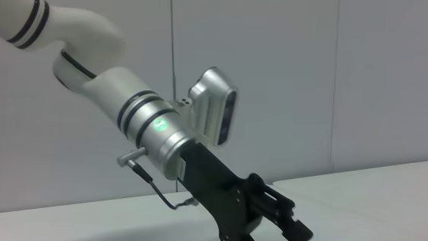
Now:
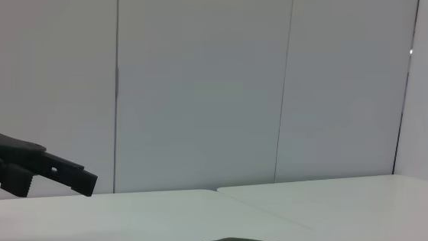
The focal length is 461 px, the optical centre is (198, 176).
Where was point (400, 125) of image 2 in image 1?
out of view
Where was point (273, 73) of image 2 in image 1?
[323, 66]
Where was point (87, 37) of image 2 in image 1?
[146, 51]
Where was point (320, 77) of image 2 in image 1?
[372, 66]
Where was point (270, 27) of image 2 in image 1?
[318, 21]
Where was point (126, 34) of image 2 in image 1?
[181, 44]
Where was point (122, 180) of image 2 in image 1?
hidden
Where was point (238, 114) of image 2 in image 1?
[291, 109]
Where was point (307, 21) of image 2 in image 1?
[355, 11]
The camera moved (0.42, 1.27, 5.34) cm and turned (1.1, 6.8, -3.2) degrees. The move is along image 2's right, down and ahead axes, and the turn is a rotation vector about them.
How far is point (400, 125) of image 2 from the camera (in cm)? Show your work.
In image 1: out of view, so can't triangulate
Depth ≈ 122.9 cm
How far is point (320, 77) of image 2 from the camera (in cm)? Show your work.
In image 1: (372, 66)
Lens distortion: small
Corrected for the turn = (372, 66) rotated by (-1.1, -6.8, 3.2) degrees = (317, 87)
Parallax in y = 87 - 77 = 10 px
Pixels from centre = 87 - 176 = -89 px
Depth = (focal length × move down - pixels from centre × move ahead) / parallax = (461 × 1.27 - (-89) × 5.34) / 10 = (585.47 - (-475.26)) / 10 = 1060.73 / 10 = 106.1 cm
